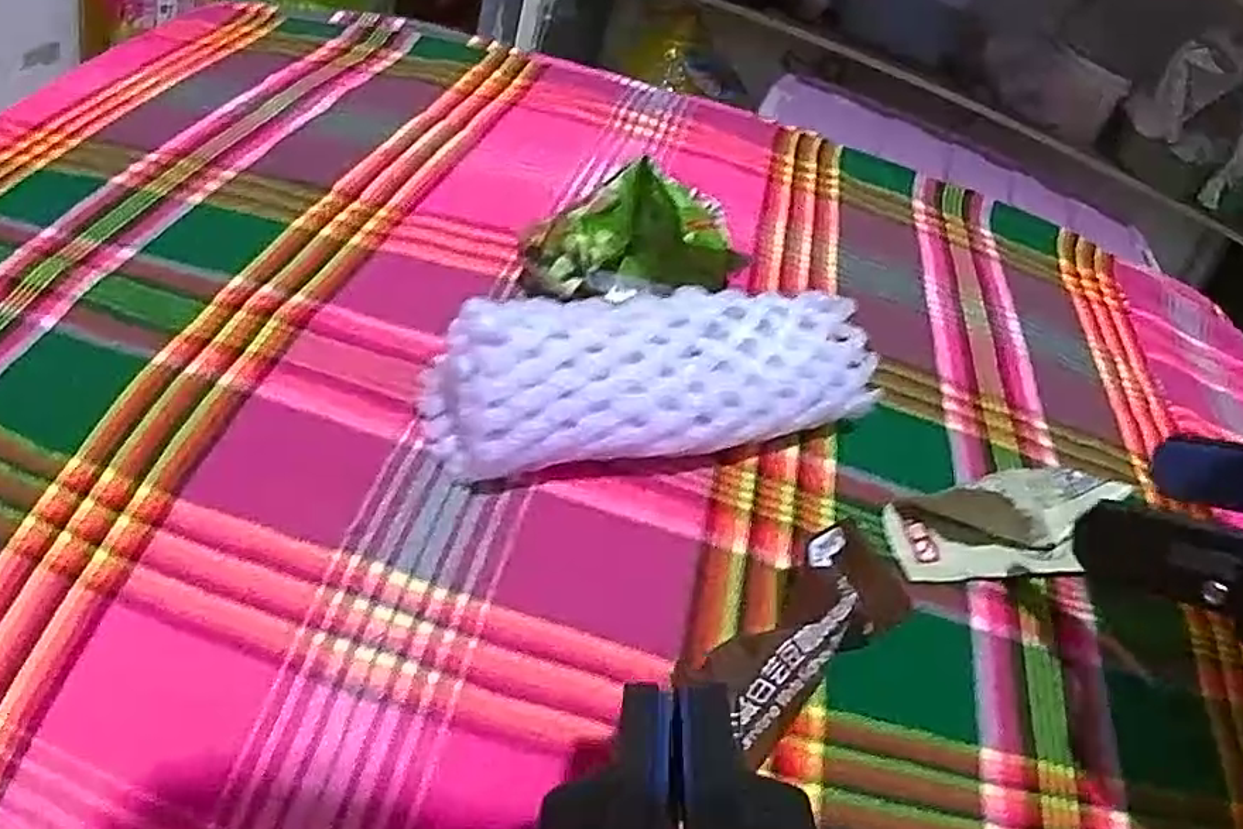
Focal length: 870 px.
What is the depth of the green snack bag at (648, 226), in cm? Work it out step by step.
Physical size ≈ 5.2 cm
Opposite edges: (530, 233), (720, 222)
Apparent size = √((720 - 530)² + (233 - 222)²) = 190 px
Depth = focal length × physical size / apparent size = 870 × 5.2 / 190 = 23.8 cm
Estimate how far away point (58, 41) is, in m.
0.905
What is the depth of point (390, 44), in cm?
36.0
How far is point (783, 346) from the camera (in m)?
0.206
